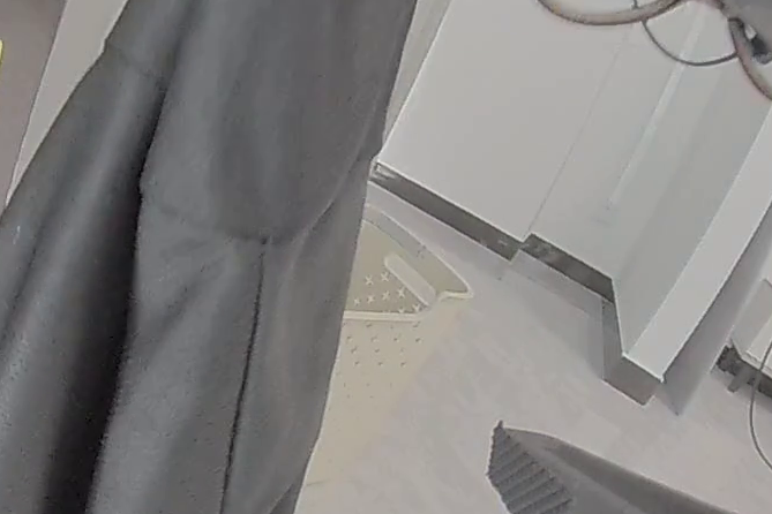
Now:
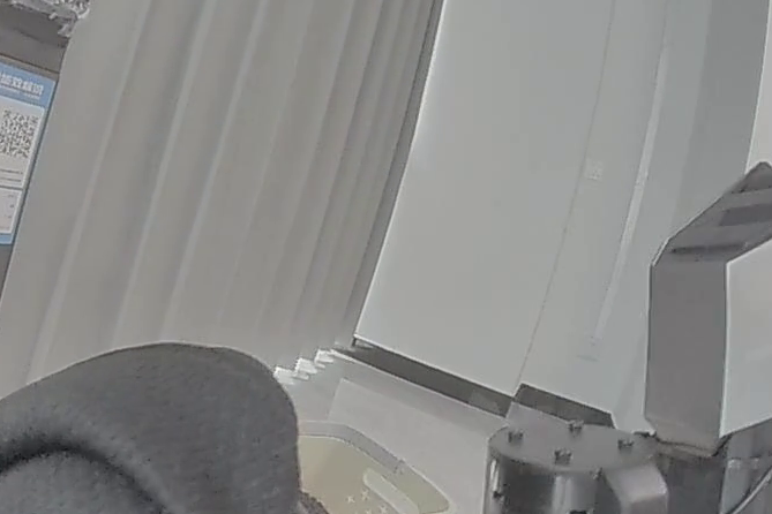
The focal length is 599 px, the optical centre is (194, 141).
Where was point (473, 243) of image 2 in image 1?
[508, 87]
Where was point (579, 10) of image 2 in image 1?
out of view
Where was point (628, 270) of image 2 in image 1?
[652, 144]
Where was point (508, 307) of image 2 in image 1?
[531, 155]
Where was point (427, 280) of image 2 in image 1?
[456, 116]
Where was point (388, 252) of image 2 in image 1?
[422, 84]
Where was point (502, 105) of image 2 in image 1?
out of view
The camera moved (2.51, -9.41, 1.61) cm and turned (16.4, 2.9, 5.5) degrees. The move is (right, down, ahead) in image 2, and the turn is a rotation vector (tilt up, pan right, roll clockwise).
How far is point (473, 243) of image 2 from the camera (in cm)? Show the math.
In image 1: (508, 87)
Lens distortion: too large to triangulate
Estimated depth ≈ 227.7 cm
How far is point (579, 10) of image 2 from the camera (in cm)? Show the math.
In image 1: out of view, so can't triangulate
Estimated depth ≈ 219.2 cm
